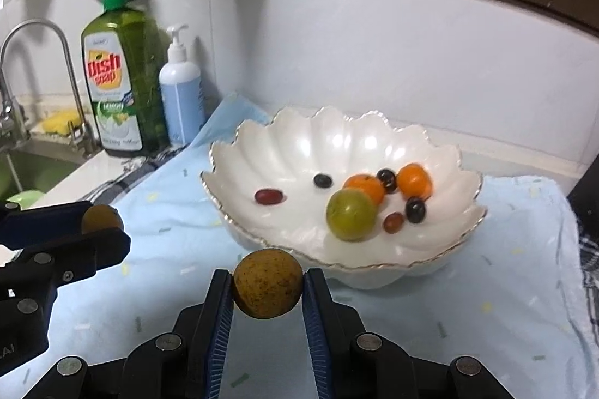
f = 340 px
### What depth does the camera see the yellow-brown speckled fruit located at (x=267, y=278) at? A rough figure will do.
11cm.

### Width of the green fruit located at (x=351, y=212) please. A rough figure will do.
5cm.

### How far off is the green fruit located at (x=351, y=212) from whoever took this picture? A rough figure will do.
30cm.

